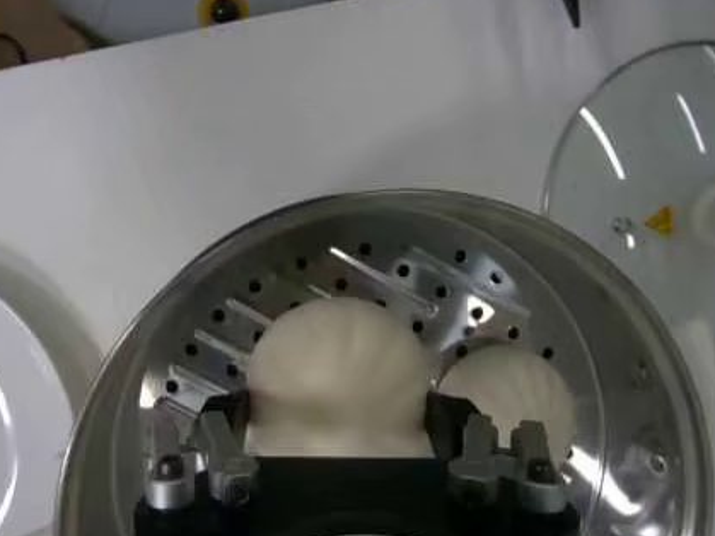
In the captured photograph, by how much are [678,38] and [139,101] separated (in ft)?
1.510

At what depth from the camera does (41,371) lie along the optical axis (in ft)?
1.287

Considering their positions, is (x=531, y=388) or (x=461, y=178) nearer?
(x=531, y=388)

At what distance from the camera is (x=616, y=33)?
1.654 feet

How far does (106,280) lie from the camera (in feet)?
1.388

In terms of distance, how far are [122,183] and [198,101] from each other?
8.6cm

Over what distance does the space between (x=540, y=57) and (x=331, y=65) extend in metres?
0.178

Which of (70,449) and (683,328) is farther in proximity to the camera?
(683,328)

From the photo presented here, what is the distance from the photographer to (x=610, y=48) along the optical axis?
504 mm

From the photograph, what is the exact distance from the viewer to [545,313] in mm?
327

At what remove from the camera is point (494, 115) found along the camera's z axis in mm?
483

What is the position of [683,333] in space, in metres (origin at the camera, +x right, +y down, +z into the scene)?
(0.161, 0.033, 0.294)

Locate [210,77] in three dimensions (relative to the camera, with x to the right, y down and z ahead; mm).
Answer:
(-114, -147, 431)

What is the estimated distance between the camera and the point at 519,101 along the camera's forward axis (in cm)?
48.8

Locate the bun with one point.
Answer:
(337, 367)

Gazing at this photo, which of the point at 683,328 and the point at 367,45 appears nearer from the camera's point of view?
the point at 683,328

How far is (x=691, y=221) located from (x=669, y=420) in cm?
29.1

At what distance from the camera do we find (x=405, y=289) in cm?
31.4
